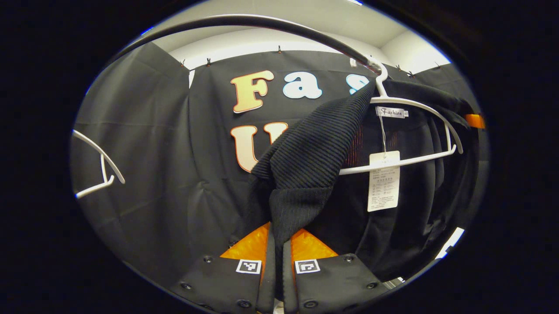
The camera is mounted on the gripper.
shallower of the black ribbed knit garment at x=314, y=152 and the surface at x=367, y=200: the black ribbed knit garment at x=314, y=152
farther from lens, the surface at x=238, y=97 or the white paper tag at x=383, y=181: the surface at x=238, y=97
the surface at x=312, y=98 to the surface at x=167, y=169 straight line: 0.90 m
